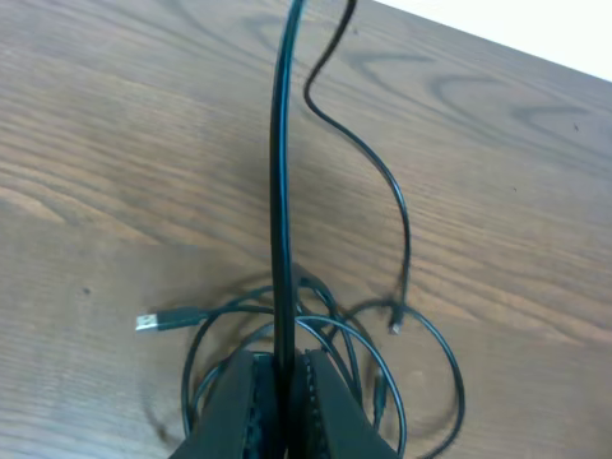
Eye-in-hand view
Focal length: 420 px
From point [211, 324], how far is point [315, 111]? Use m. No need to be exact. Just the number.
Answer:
0.22
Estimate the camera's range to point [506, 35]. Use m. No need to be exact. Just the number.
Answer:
0.50
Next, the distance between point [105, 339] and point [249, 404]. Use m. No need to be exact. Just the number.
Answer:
0.24
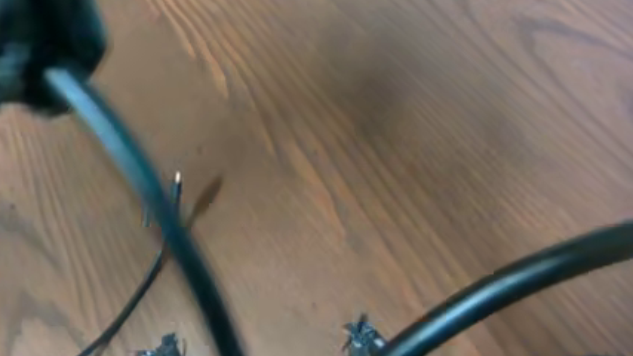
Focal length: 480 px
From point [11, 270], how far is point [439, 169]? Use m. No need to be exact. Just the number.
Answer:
0.33
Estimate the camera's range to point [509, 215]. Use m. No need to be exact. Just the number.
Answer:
0.35
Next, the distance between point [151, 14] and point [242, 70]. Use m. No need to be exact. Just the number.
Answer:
0.13
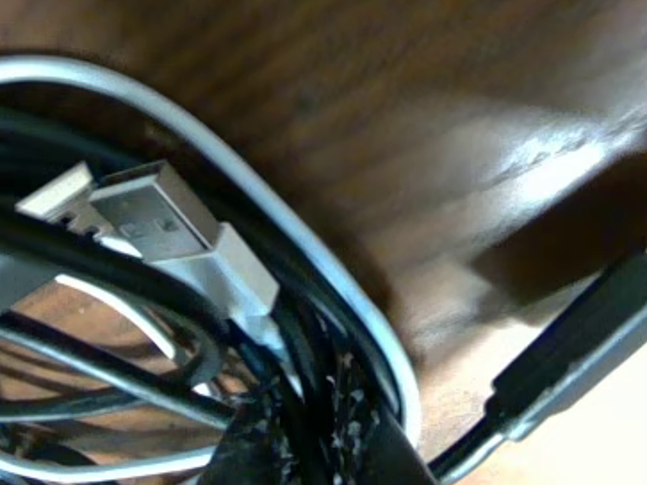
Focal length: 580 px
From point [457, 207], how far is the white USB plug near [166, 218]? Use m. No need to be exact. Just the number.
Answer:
0.04
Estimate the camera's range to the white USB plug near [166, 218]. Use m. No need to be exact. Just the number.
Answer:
0.08
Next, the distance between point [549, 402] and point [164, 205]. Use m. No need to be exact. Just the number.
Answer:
0.06
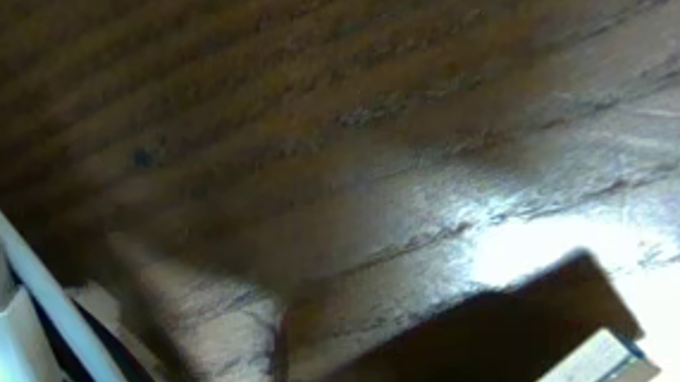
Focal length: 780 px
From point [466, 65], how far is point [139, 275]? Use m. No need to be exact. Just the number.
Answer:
0.04
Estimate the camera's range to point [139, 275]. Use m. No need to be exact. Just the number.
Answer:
0.09
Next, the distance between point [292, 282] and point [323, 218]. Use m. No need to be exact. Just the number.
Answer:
0.01
